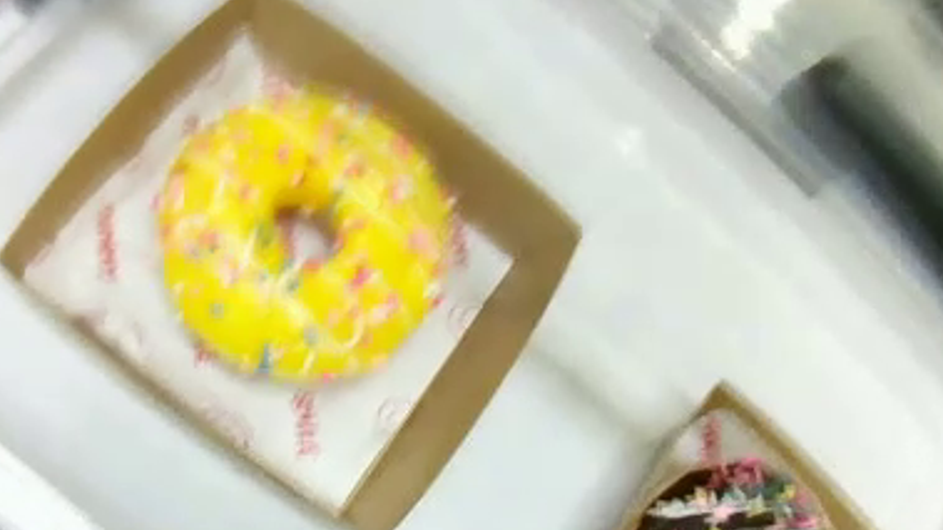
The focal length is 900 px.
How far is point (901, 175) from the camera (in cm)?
12.4
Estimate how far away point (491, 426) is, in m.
0.309
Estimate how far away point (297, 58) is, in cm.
29.9
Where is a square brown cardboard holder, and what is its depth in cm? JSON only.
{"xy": [506, 205], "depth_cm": 30.1}
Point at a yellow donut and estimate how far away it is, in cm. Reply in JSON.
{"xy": [312, 155], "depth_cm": 27.1}
